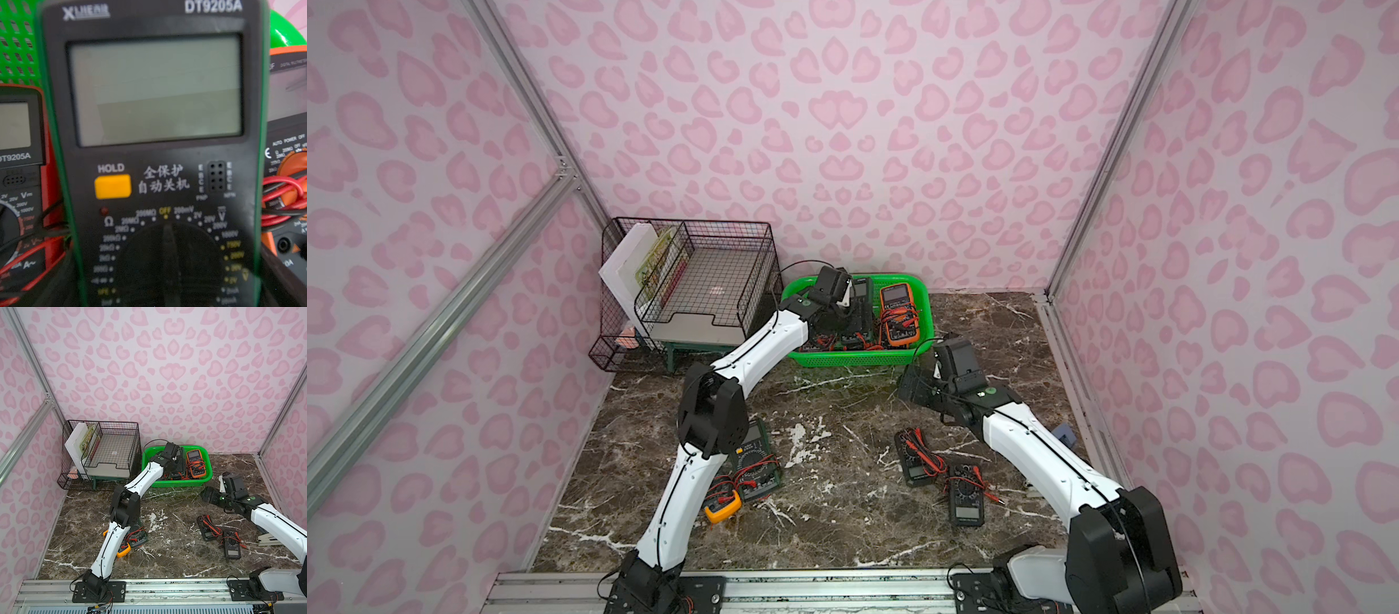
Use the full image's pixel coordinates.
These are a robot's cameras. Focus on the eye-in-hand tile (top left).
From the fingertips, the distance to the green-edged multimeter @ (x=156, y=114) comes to 0.070 m.
